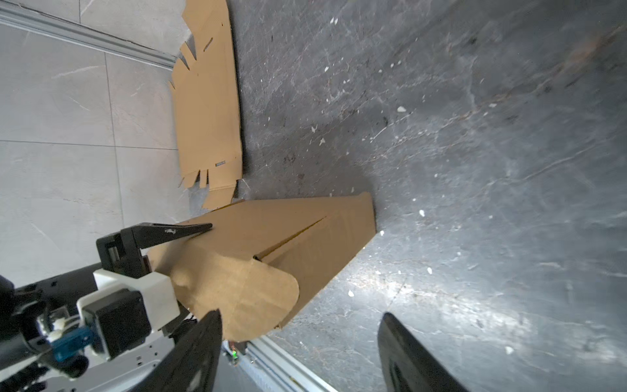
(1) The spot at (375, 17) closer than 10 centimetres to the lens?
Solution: No.
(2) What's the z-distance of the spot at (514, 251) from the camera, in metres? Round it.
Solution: 0.18 metres.
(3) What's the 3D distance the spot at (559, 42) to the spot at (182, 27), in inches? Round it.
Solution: 32 inches.
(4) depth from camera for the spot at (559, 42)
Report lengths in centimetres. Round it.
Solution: 16 centimetres.
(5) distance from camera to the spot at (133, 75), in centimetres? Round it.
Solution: 72 centimetres.
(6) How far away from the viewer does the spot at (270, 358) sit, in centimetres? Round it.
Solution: 46 centimetres.
